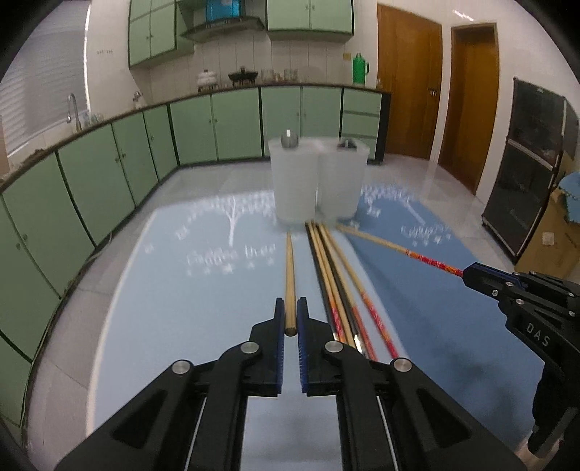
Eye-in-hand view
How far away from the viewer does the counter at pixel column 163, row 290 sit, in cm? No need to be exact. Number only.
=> 26
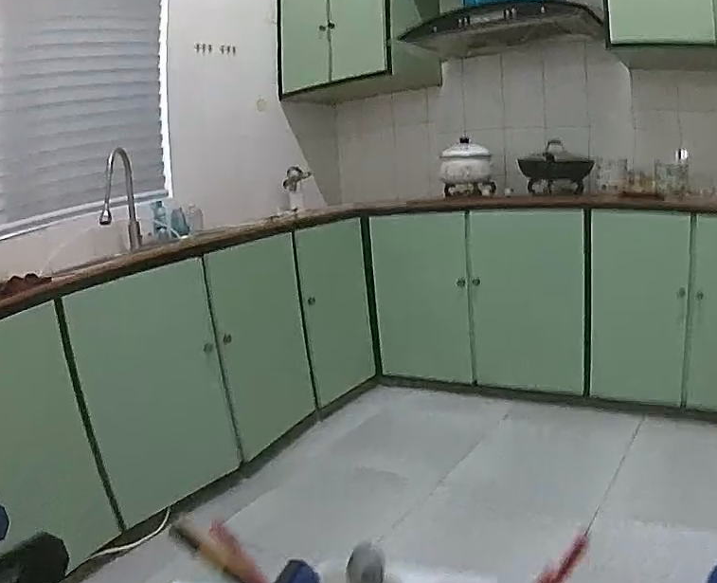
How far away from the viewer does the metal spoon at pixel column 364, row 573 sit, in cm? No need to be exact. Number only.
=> 36
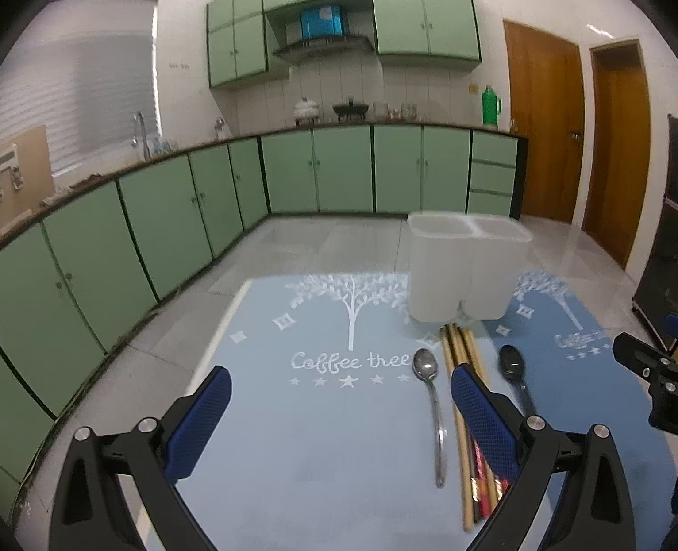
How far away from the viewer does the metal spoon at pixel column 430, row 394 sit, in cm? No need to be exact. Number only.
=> 24
